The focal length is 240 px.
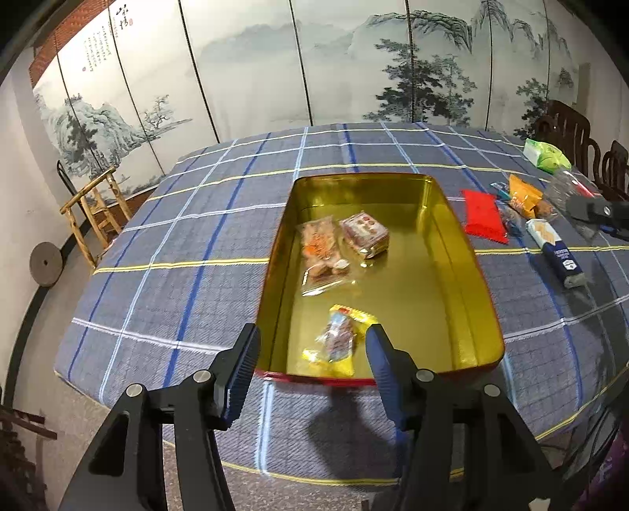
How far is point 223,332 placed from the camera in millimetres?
216

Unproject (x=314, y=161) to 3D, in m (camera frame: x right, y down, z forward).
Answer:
(0.002, -0.200, 0.427)

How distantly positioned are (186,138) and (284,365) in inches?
53.52

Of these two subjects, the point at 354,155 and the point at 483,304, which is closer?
the point at 483,304

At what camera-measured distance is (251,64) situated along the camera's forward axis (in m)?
0.780

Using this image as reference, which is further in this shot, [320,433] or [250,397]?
[250,397]

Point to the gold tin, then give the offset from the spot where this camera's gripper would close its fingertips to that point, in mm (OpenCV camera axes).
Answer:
[483, 307], offset (132, -4, 22)

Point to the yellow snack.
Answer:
[337, 337]

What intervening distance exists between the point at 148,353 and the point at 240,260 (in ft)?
0.505

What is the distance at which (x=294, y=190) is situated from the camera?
27.3 cm

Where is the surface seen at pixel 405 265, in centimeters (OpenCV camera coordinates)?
(9.5, -0.2, 23.9)

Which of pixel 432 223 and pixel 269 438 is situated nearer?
pixel 269 438

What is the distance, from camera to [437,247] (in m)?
0.246

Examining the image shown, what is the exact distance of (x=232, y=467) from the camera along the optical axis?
133 millimetres

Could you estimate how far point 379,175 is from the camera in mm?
274

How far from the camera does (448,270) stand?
0.223 m

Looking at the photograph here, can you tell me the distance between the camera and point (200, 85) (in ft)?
2.737

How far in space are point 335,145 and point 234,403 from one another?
51.2 cm

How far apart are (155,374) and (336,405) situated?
7.06 inches
